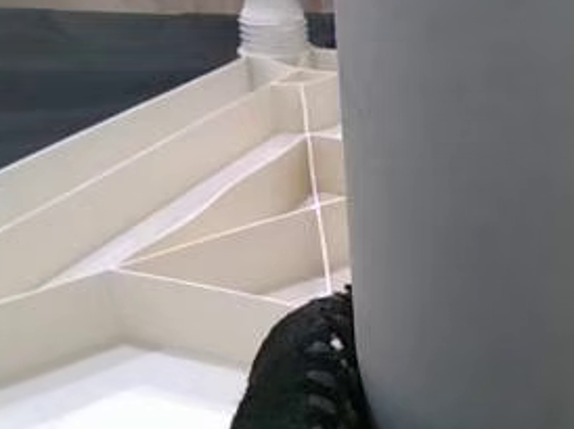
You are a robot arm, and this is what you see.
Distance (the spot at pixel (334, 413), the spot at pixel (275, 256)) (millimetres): 276
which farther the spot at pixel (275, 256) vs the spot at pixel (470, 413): spot at pixel (275, 256)
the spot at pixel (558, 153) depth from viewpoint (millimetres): 57
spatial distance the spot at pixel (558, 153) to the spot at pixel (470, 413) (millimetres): 22
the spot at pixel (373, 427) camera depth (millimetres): 75
